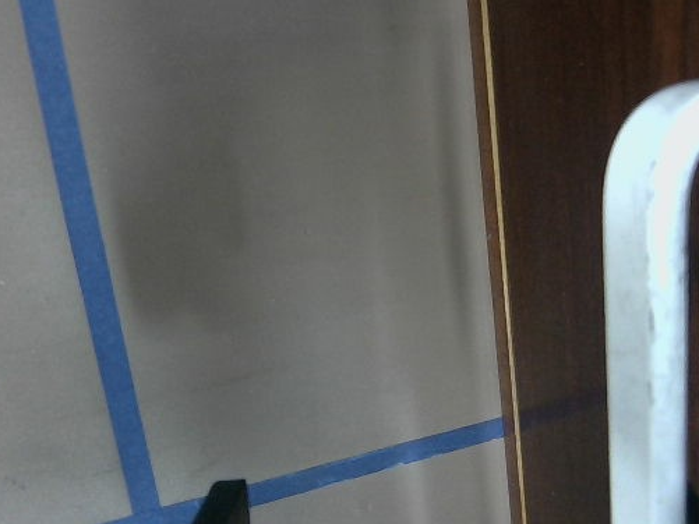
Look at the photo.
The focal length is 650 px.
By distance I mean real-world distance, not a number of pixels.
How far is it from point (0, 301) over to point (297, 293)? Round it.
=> roughly 4 inches
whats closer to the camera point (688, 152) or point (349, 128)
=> Should be point (688, 152).
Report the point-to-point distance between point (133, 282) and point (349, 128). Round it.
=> roughly 4 inches
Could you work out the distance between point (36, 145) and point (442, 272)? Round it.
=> ~6 inches
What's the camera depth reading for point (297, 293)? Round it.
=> About 10 inches.
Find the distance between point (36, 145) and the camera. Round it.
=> Close to 9 inches.
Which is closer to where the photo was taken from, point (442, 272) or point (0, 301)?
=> It's point (0, 301).
